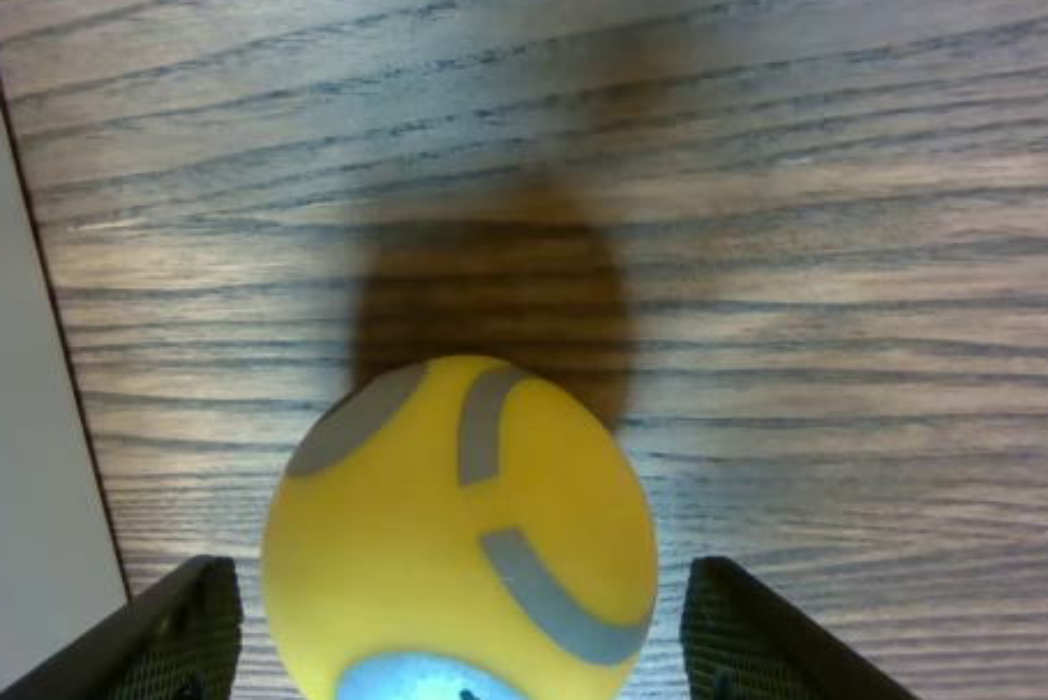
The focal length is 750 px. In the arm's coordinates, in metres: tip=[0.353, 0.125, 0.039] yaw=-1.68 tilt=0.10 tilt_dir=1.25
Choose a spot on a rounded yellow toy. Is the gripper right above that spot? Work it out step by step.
Rounded yellow toy: at (462, 567)
Spot straight below the gripper: (446, 600)
Gap right in the picture ≈ 0.003 m
Gap up in the picture ≈ 0.011 m
Picture right, in the arm's axes = (cos(yaw), sin(yaw)) = (cos(-1.68), sin(-1.68)) = (-0.109, -0.994)
Picture up, in the arm's axes = (-sin(yaw), cos(yaw)) = (0.994, -0.109)
Move = gap right * picture right + gap up * picture up = 0.003 * (-0.109, -0.994) + 0.011 * (0.994, -0.109) = (0.011, -0.004) m
Target = tip + move = (0.353, 0.125) + (0.011, -0.004) = (0.364, 0.121) m
Distance to move = sqrt(0.011^2 + (-0.004)^2) = 0.012 m
Lined up (within 0.02 m)? 0.012 < 0.02, so yes
